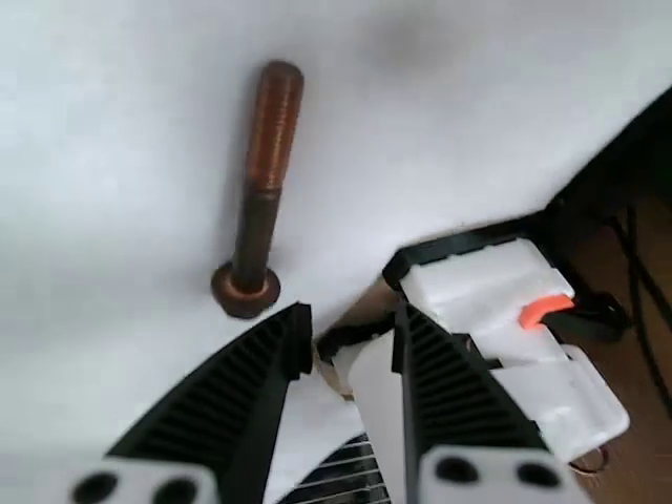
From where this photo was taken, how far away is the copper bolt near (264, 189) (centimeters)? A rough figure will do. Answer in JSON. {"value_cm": 12}
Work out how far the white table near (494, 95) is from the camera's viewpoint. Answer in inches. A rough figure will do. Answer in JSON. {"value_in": 5}
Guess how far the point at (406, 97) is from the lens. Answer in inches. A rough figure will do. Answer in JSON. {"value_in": 5}
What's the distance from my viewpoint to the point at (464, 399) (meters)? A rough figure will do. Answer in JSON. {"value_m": 0.09}
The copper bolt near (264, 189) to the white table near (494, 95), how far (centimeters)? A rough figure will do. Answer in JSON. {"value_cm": 7}
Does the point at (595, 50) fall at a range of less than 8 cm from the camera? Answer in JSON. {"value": false}
